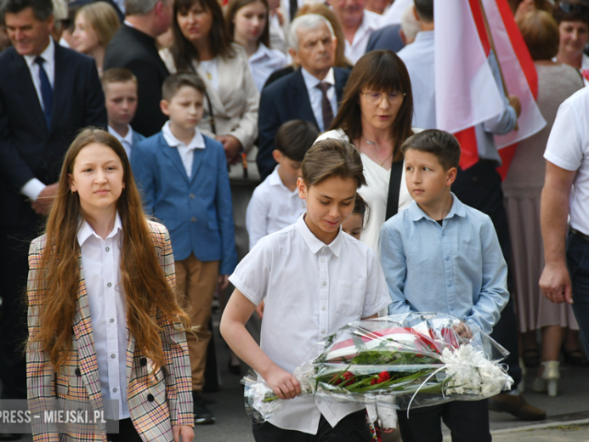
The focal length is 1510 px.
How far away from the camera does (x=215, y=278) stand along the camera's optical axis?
11.1 metres

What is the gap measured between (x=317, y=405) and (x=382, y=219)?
6.64ft

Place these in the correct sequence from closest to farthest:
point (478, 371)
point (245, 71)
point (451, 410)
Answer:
point (478, 371)
point (451, 410)
point (245, 71)

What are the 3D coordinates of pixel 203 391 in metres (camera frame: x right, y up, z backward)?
(-0.72, -1.34, -11.86)

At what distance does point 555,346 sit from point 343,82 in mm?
2643

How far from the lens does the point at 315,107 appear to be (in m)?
12.1

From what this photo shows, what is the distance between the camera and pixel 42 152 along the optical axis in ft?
34.0

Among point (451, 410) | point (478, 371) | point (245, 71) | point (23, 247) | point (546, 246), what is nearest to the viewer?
point (478, 371)

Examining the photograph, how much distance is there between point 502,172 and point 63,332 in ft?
19.9

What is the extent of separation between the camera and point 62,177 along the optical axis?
259 inches

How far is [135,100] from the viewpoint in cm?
1185

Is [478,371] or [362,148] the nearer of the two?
[478,371]

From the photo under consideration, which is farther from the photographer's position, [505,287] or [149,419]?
[505,287]

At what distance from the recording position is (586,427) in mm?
10093

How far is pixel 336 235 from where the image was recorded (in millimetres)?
6579

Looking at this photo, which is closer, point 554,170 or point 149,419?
point 149,419

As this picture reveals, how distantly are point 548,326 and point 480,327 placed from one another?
16.3 ft

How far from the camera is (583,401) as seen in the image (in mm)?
11164

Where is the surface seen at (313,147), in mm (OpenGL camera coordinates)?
(82, 323, -6637)

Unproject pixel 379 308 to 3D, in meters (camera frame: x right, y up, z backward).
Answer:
(0.37, -0.38, -6.59)

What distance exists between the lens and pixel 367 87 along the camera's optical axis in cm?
843

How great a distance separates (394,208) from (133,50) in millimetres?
4761

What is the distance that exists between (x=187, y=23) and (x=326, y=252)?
6374 mm
